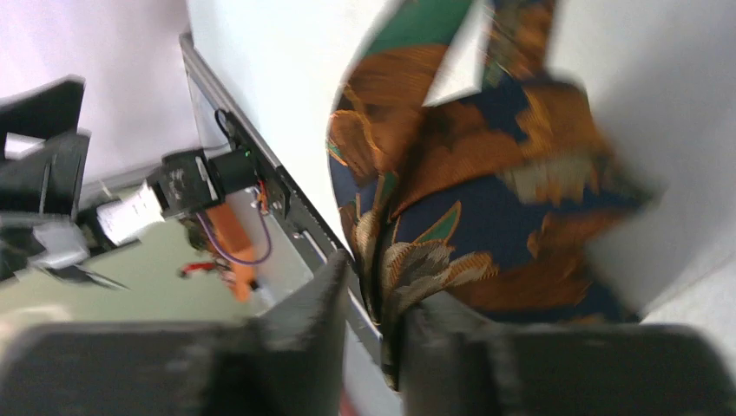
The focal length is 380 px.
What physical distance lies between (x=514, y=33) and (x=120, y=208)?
0.571 meters

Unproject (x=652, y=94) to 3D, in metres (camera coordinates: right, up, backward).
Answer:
(0.118, 0.048, -0.155)

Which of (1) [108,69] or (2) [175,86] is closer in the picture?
(1) [108,69]

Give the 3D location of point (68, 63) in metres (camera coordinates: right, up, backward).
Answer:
(-0.499, 0.239, -0.608)

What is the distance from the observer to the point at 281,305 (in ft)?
0.297

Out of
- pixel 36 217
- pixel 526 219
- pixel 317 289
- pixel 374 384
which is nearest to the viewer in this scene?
pixel 317 289

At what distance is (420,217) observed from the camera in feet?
0.383

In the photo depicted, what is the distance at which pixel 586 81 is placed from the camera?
17.3 cm

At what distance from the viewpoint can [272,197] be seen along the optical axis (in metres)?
0.578

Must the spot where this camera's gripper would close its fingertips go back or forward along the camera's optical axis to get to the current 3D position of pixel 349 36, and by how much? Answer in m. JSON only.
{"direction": "forward", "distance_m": 0.149}

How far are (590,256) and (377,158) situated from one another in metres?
0.152

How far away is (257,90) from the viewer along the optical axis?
1.612 ft

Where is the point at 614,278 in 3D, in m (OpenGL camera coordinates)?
(0.131, -0.038, -0.199)

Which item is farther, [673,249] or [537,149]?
[673,249]

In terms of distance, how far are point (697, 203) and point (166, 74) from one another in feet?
2.702

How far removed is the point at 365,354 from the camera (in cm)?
52.1

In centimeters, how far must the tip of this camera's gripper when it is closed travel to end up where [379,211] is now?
3.7

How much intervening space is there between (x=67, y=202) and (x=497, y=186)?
1.237ft

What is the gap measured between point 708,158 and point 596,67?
59 millimetres

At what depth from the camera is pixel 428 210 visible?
118 mm

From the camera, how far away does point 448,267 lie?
0.380 ft

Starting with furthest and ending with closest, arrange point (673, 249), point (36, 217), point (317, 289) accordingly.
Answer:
point (36, 217)
point (673, 249)
point (317, 289)

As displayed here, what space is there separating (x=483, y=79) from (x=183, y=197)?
1.436 feet

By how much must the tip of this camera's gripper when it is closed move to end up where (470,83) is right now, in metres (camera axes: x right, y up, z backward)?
(0.061, 0.094, -0.077)

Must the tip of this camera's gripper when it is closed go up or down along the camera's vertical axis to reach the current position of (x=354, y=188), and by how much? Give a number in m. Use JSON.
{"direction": "up", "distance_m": 0.024}

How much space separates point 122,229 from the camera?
1.812 feet

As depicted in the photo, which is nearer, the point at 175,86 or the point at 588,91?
the point at 588,91
